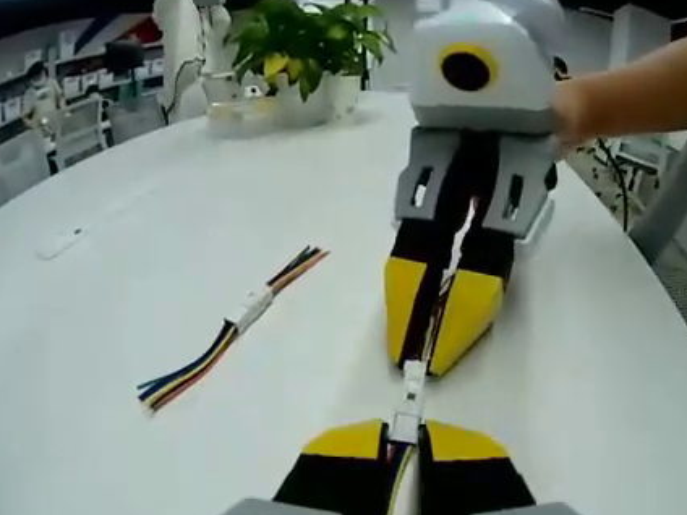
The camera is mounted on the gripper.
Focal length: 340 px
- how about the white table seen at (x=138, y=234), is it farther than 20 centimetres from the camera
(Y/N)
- Y.
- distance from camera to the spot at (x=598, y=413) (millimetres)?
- 114 millimetres.
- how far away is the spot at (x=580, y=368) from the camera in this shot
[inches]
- 5.5 inches.
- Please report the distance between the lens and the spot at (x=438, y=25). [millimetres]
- 125 millimetres.
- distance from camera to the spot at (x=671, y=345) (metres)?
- 0.137 metres.
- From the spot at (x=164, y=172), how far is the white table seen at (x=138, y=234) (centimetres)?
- 23.2 centimetres.
